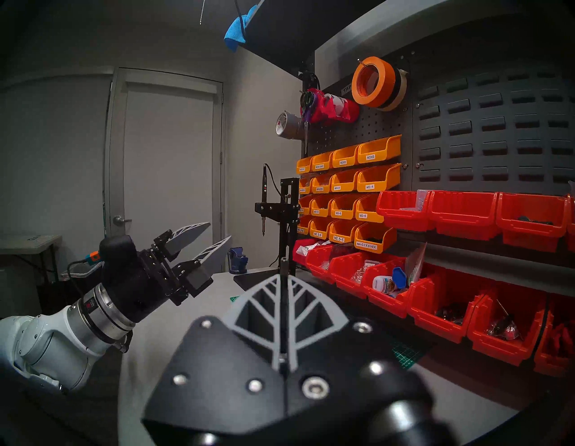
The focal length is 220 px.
camera-to-surface at (407, 322) distance: 49.8 centimeters.
d(the surface at (211, 298), the surface at (247, 142)): 144.2 centimeters.
viewer distance to the surface at (211, 298): 62.6 centimeters.
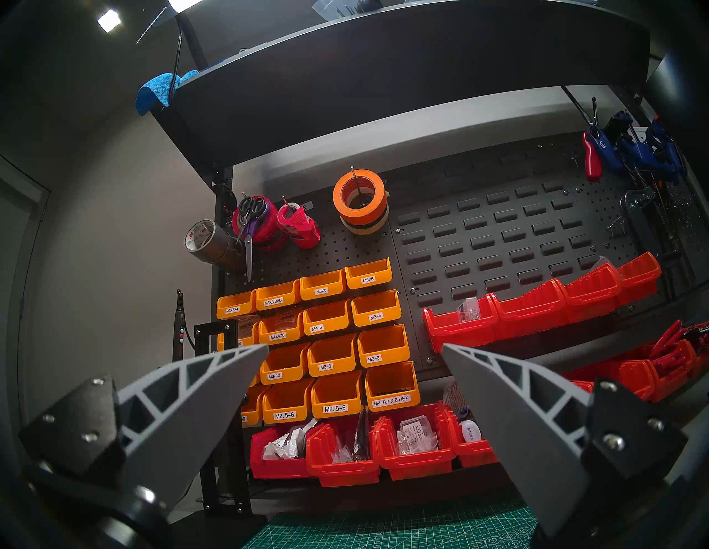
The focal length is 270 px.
camera-to-surface at (302, 350) distance: 52.6 centimeters.
d(the surface at (236, 168), the surface at (302, 350)): 80.4 centimeters.
viewer distance to the surface at (525, 341): 51.0 centimeters.
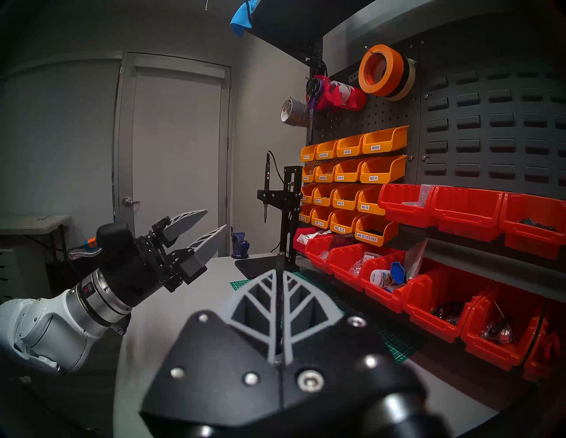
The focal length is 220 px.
camera-to-surface at (148, 318) distance: 44.0 centimeters.
d(the surface at (402, 190), the surface at (468, 368)): 37.1 centimeters.
viewer distance to the surface at (468, 368): 29.8 centimeters.
